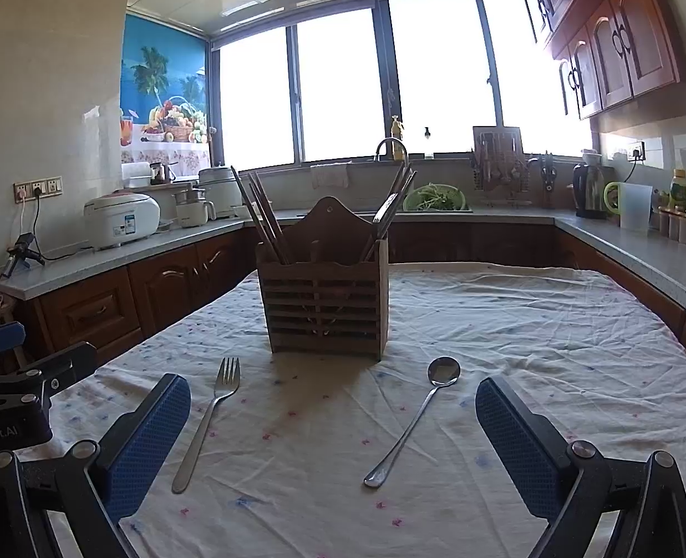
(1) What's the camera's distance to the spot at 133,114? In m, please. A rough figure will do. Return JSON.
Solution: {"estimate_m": 1.57}
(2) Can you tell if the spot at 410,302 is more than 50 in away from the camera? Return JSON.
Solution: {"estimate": false}
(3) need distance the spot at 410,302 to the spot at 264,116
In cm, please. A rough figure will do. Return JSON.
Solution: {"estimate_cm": 216}
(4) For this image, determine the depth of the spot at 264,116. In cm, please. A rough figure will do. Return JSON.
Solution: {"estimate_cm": 222}
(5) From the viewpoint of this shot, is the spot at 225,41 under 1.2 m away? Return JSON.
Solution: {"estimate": false}
